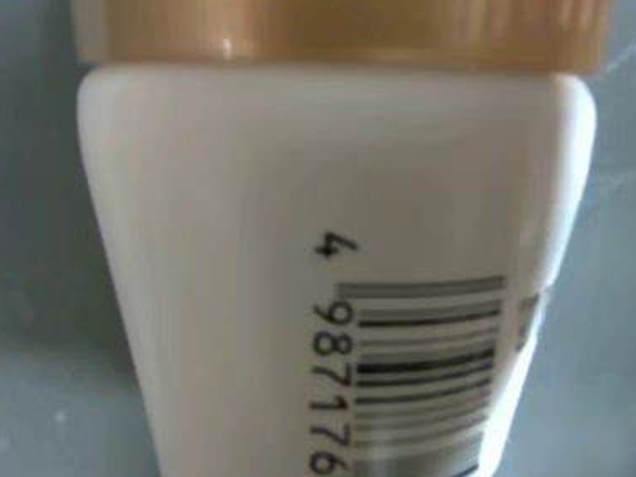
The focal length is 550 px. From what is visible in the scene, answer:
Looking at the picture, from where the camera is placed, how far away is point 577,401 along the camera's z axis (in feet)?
0.450

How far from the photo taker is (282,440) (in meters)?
0.058

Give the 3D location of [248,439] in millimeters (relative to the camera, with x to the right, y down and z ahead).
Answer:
(-7, 21, 58)

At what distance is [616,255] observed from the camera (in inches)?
4.96

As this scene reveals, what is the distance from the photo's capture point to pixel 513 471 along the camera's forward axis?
0.468ft

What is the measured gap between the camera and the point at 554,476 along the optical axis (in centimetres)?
14.3

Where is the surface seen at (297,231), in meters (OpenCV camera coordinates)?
(-0.002, -0.001, 0.053)

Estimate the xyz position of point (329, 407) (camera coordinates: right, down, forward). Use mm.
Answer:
(1, 17, 57)

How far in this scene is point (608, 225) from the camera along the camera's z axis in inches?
4.88

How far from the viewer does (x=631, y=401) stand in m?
0.137

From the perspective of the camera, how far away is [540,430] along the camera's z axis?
14.0cm

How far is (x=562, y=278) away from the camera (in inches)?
5.06
